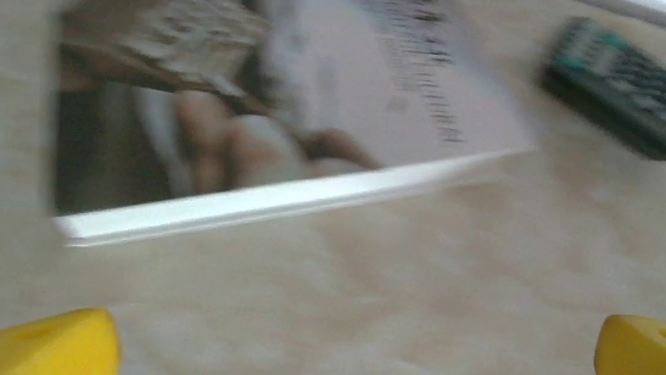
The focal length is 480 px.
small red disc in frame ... no
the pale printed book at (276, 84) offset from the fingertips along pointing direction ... 20.5 cm
